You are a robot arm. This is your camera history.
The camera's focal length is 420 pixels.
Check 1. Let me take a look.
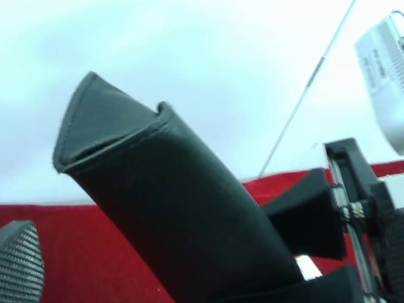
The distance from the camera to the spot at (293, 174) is 62.7 cm.
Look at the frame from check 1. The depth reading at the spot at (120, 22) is 35.8 cm.
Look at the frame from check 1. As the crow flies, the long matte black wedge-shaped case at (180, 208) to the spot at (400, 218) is 8.9 cm.
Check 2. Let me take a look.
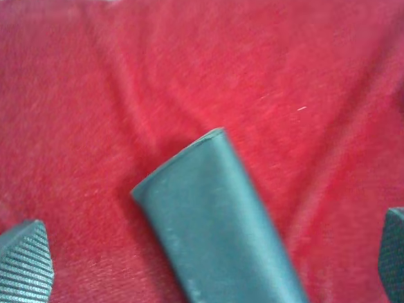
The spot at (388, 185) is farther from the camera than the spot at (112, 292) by 5.8 cm.
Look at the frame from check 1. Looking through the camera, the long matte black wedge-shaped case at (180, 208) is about 17.7 cm away.
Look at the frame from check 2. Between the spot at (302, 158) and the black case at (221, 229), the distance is 10.3 cm.
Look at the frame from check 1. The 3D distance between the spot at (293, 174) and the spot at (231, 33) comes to 28.9 cm.
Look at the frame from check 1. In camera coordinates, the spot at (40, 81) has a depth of 37.5 cm.
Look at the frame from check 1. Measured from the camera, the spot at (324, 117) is 55.1 cm away.
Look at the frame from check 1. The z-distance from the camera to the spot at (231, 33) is 40.2 cm.
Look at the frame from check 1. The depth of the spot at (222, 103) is 46.9 cm.
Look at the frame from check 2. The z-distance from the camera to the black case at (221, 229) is 24.5 cm.
